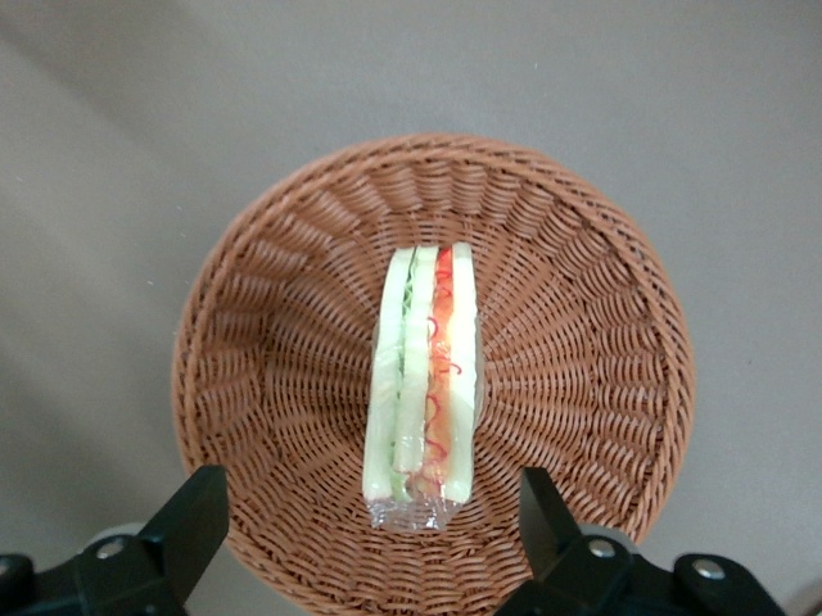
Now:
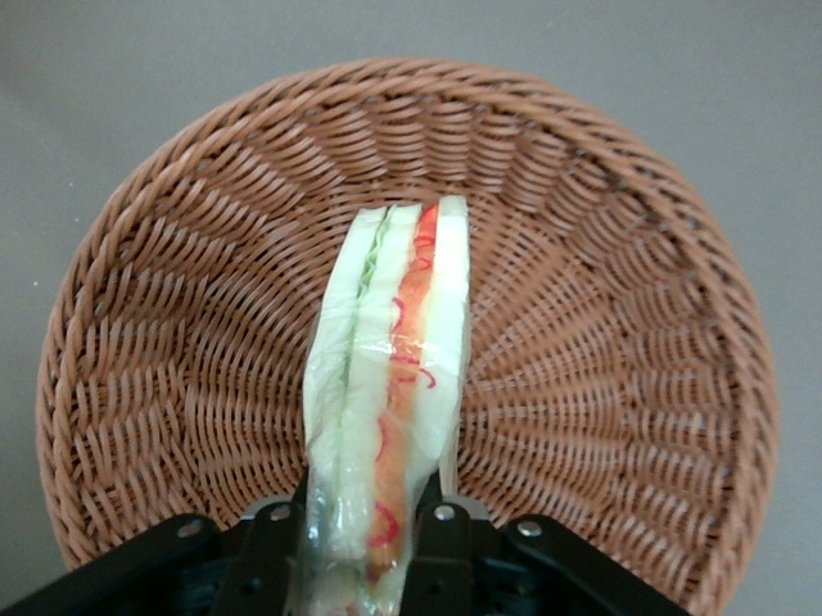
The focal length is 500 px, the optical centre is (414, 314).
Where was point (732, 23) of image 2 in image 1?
[680, 99]
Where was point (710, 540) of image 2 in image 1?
[647, 476]
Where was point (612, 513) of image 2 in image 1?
[581, 462]
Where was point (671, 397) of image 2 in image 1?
[624, 376]
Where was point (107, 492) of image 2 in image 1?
[217, 437]
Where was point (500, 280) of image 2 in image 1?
[503, 288]
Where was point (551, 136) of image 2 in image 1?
[543, 190]
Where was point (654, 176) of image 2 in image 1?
[614, 221]
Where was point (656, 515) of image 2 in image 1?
[612, 461]
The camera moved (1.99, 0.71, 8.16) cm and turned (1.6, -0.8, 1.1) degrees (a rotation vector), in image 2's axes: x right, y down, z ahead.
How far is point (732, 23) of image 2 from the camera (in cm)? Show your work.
In image 1: (680, 99)
Lens distortion: small
Corrected for the turn = (680, 99) rotated by (-1.6, 0.8, -1.1) degrees = (682, 109)
Shift in y = 109 − 23 = 86 px
Pixels from centre = 109 − 314 = -205 px
Depth = (focal length × move down − pixels from centre × move ahead) / shift = (500 × 0.71 − (-205) × 8.16) / 86 = (355 − (-1672.8)) / 86 = 2027.8 / 86 = 23.6 cm
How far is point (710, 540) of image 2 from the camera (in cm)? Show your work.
In image 1: (647, 476)
Lens distortion: small
Corrected for the turn = (647, 476) rotated by (-1.6, 0.8, -1.1) degrees = (661, 488)
Shift in y = 488 − 540 = -52 px
Pixels from centre = 488 − 314 = 174 px
Depth = (focal length × move down − pixels from centre × move ahead) / shift = (500 × 0.71 − 174 × 8.16) / (-52) = (355 − 1419.84) / (-52) = -1064.84 / (-52) = 20.5 cm
